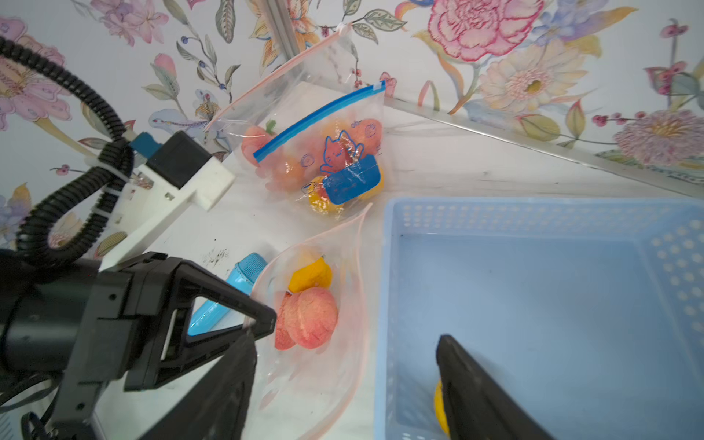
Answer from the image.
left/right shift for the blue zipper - 1.1cm left.
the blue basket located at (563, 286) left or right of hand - Right.
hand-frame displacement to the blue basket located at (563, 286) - 27.9cm right, 13.3cm down and 18.1cm forward.
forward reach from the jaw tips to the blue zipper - 33.5cm.
